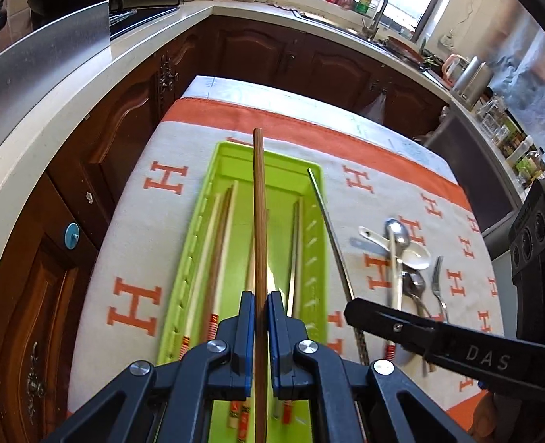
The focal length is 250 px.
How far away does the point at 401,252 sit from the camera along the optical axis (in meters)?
0.285

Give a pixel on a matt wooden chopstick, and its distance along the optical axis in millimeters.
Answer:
(259,206), 129 millimeters

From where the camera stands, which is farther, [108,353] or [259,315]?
[108,353]

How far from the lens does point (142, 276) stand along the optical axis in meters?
0.195

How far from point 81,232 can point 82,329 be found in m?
0.184

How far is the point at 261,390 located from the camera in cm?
9.9

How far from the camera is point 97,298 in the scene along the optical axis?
0.557 ft

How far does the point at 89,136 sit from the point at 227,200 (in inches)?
8.82

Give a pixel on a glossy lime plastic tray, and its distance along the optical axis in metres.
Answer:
(315, 254), 0.221 metres

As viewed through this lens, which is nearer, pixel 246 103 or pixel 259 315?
pixel 259 315

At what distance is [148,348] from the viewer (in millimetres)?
164

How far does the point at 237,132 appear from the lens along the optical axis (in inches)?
13.11

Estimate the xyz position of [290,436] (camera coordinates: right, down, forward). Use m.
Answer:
(0.019, 0.179, 0.146)

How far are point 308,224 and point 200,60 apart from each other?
845 mm

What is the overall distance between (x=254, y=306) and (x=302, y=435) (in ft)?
0.429

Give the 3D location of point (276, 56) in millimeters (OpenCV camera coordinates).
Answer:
(27, -634, 781)

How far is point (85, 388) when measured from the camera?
12.3 cm

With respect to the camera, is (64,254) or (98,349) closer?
(98,349)

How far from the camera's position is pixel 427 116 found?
0.928 m
